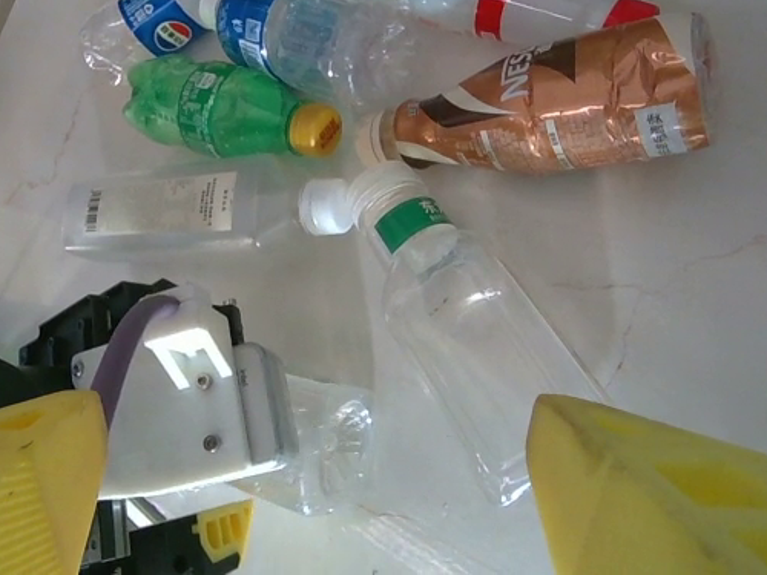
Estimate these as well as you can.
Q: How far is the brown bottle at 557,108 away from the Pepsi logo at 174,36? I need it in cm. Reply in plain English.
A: distance from the brown bottle at 557,108 to the Pepsi logo at 174,36 is roughly 28.6 cm
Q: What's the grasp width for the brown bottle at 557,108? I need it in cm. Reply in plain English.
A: Width-wise, the brown bottle at 557,108 comes in at 5.3 cm.
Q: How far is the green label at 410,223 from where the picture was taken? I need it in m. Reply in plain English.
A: The distance from the camera to the green label at 410,223 is 0.281 m.
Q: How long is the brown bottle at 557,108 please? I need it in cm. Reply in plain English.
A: End to end, the brown bottle at 557,108 spans about 13.8 cm.
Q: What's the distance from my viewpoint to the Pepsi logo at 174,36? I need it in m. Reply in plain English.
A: The camera is separated from the Pepsi logo at 174,36 by 0.433 m.
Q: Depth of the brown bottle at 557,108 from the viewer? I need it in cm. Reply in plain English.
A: From the viewpoint of this photo, the brown bottle at 557,108 is 24.3 cm away.
